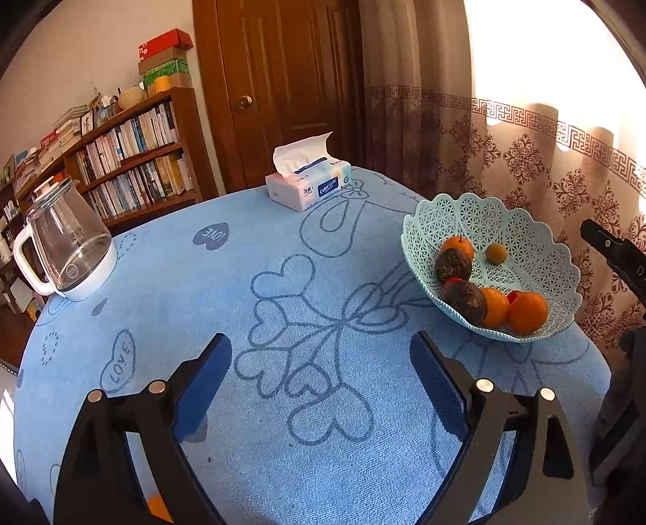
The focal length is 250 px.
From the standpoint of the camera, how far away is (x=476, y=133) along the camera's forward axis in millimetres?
568

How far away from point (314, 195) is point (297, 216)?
49mm

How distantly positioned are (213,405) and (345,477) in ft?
0.389

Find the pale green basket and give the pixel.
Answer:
(537, 246)

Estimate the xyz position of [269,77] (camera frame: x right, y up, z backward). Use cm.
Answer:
(-25.5, 93.4, -94.8)

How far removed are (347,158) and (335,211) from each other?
1.030m

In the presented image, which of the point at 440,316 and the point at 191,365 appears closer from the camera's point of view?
the point at 191,365

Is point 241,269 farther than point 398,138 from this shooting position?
No

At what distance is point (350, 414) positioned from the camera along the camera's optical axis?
159 millimetres

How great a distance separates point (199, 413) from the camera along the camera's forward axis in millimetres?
71

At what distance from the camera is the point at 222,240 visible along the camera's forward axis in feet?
1.142

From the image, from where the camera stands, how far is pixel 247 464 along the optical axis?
131mm

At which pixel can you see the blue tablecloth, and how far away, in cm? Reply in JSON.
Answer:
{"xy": [170, 307], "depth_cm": 25.2}

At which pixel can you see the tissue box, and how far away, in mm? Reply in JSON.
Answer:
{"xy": [309, 190], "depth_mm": 379}

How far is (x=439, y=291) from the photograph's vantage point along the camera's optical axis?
22.6cm

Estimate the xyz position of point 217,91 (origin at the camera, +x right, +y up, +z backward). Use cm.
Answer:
(-52.3, 88.0, -94.4)

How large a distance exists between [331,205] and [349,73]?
1065 mm

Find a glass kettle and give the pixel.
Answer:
[67, 253]

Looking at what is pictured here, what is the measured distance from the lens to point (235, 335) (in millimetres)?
222

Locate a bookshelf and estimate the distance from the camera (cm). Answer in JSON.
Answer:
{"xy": [133, 162], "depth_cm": 88.0}

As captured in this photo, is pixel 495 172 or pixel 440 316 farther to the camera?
pixel 495 172

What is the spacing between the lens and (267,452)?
0.139 m
